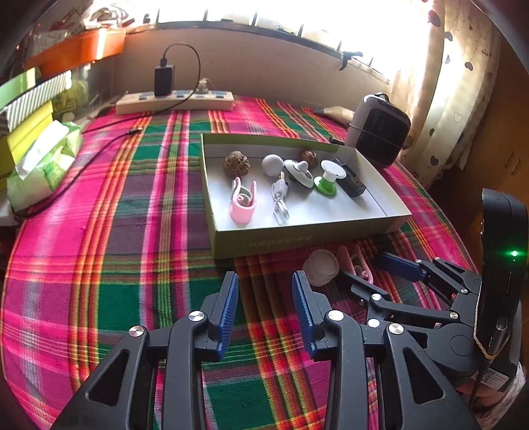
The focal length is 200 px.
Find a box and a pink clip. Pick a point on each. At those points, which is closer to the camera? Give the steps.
Box: at (329, 215), depth ≈ 22.3 cm
Pink clip: at (243, 197), depth ≈ 18.1 cm
Depths: 18.1 < 22.3
Closer: pink clip
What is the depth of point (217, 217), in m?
0.181
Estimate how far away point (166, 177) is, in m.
0.203
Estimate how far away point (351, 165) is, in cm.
30.7
